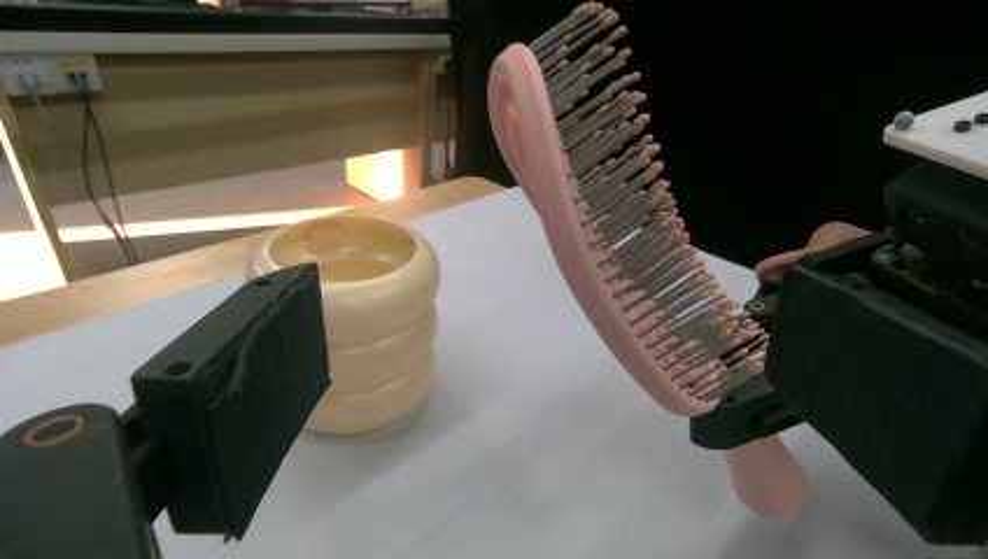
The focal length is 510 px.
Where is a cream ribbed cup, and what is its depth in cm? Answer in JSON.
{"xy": [376, 259], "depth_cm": 31.5}
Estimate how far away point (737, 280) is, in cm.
48.0
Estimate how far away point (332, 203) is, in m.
2.148
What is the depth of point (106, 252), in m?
1.439
